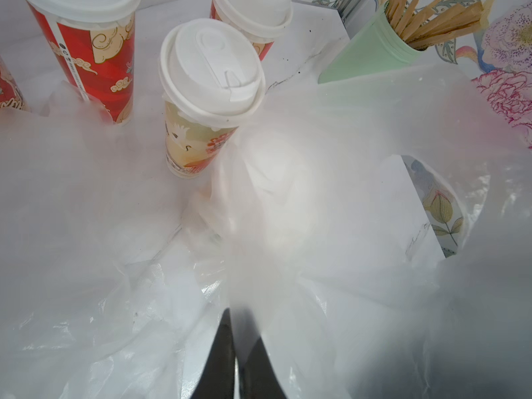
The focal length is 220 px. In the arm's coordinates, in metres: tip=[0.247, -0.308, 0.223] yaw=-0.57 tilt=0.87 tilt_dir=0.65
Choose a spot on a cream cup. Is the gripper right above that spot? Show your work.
Cream cup: at (210, 68)
Spot straight below the gripper: (176, 291)
Offset right in the image ≈ -0.010 m (measured in the arm's xy plane; from this camera angle, the point appears right of the landing spot)
Offset up in the image ≈ 0.155 m
Image right, in the arm's axes = (cos(yaw), sin(yaw)) = (cos(-0.57), sin(-0.57)) = (0.842, -0.540)
Image up, in the arm's axes = (-sin(yaw), cos(yaw)) = (0.540, 0.842)
Move = offset right × image right + offset up × image up = -0.010 × (0.842, -0.540) + 0.155 × (0.540, 0.842) = (0.075, 0.136) m
Target = tip + move = (0.247, -0.308) + (0.075, 0.136) = (0.322, -0.172) m
Distance to move = √(0.075² + 0.136²) = 0.155 m
Lined up (within 0.02 m)? 0.155 ≥ 0.02, so no
